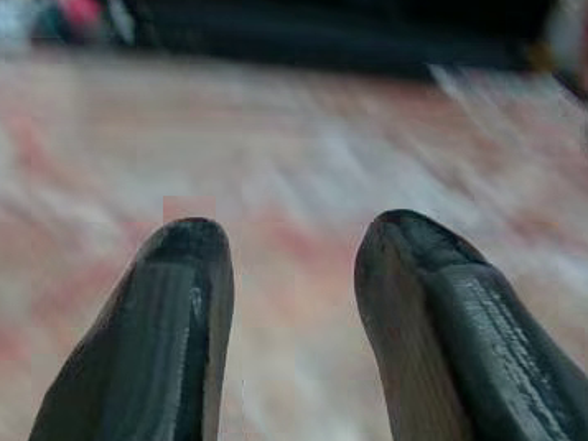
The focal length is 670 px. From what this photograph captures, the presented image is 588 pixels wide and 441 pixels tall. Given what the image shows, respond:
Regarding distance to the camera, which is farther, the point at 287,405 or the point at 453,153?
the point at 453,153

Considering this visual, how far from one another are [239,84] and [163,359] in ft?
2.528

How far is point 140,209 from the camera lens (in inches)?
19.32

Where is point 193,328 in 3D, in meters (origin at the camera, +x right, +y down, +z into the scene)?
(-0.010, 0.011, 0.067)

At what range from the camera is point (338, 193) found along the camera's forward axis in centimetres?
55.7

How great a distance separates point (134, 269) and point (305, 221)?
0.433 meters

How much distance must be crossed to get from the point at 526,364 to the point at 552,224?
0.541m

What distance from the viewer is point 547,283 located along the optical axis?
1.615ft

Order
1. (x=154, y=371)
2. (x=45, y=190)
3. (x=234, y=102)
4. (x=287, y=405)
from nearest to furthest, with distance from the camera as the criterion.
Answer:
(x=154, y=371) < (x=287, y=405) < (x=45, y=190) < (x=234, y=102)

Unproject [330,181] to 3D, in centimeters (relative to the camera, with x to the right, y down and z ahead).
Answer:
(3.0, -3.2, 57.3)

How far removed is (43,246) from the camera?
0.434m

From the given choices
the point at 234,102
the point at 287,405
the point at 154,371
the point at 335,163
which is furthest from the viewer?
the point at 234,102

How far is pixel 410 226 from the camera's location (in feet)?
0.307

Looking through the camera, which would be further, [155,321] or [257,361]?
[257,361]

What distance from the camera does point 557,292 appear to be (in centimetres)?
48.6

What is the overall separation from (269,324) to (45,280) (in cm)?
13.9

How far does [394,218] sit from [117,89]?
27.86 inches

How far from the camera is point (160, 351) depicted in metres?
0.064

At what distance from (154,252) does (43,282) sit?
1.143 ft

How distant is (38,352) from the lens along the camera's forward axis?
0.351 m

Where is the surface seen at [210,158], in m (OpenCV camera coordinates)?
(-0.073, -0.053, 0.581)

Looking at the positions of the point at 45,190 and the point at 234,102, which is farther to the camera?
the point at 234,102

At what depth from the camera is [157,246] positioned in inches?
3.36
